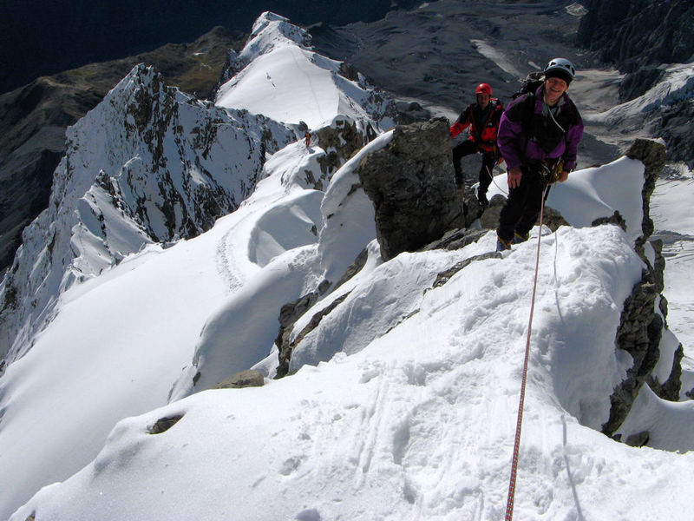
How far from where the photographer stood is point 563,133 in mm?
5840

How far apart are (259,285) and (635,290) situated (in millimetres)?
7868

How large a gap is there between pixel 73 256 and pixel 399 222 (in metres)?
24.5

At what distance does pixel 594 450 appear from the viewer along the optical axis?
3209mm

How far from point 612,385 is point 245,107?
191 ft

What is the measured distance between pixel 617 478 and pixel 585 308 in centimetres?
162

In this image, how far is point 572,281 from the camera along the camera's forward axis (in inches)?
180

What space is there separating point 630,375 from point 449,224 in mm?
4813

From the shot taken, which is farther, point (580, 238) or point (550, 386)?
point (580, 238)

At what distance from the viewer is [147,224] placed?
35.7 metres

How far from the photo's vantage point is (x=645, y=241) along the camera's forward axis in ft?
38.3

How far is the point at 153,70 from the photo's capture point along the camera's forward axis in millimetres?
41969

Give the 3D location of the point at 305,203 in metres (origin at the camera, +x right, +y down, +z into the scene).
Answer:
(-1.74, -2.40, 20.25)

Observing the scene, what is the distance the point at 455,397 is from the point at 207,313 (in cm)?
1145

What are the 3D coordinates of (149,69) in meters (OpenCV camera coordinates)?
(-17.23, -16.70, 41.84)

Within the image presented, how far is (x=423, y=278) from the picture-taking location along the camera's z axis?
6422 mm

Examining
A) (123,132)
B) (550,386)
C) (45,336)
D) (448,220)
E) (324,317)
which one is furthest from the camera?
(123,132)

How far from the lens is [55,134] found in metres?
68.2

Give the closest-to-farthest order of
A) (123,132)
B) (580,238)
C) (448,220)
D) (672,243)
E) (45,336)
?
(580,238)
(448,220)
(45,336)
(123,132)
(672,243)

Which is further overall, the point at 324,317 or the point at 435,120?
the point at 435,120

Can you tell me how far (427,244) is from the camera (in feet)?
29.2

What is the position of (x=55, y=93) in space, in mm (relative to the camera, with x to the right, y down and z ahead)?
(-46391, -26618, 76375)

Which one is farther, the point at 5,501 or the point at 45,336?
the point at 45,336
